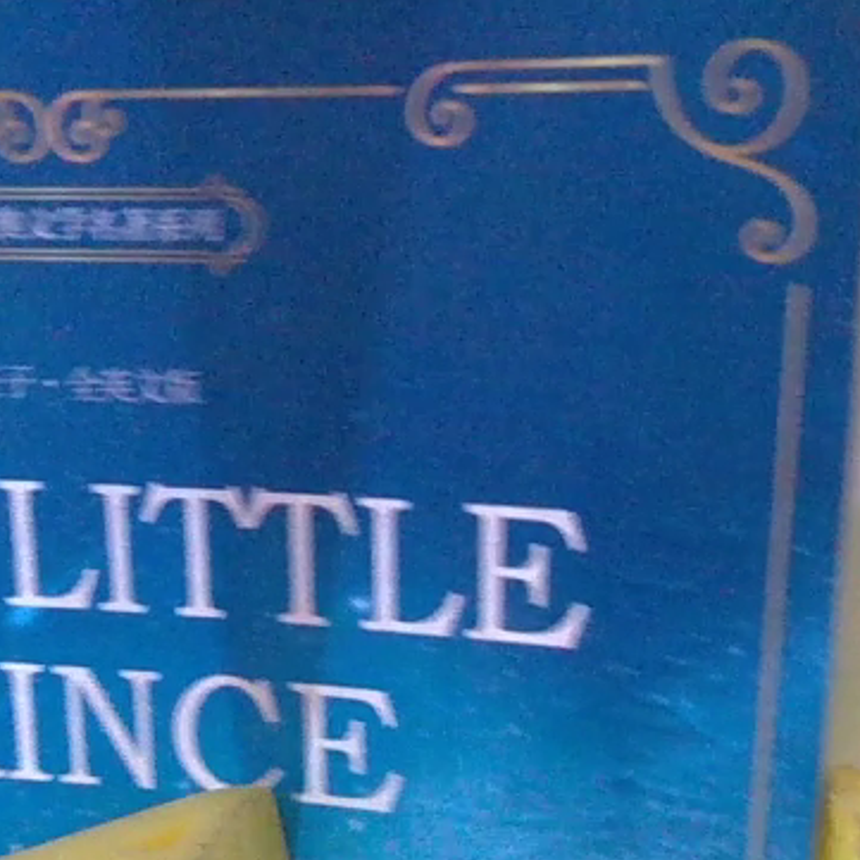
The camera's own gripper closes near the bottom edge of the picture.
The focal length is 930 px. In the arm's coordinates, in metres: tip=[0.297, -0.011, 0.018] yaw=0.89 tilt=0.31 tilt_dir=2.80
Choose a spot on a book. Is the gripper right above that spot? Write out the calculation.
Book: pixel (306, 394)
Spot straight below the gripper: (533, 819)
Offset right in the image ≈ -0.019 m
Offset up in the image ≈ 0.043 m
Image right, in the arm's axes = (cos(yaw), sin(yaw)) = (cos(0.89), sin(0.89)) = (0.629, 0.777)
Image up, in the arm's axes = (-sin(yaw), cos(yaw)) = (-0.777, 0.629)
Move = offset right · image right + offset up · image up = -0.019 · (0.629, 0.777) + 0.043 · (-0.777, 0.629) = (-0.045, 0.012) m
Goal = tip + move = (0.297, -0.011) + (-0.045, 0.012) = (0.252, 0.001) m
Distance to move = √((-0.045)² + 0.012²) = 0.047 m
Lined up (within 0.02 m)? 0.047 ≥ 0.02, so no
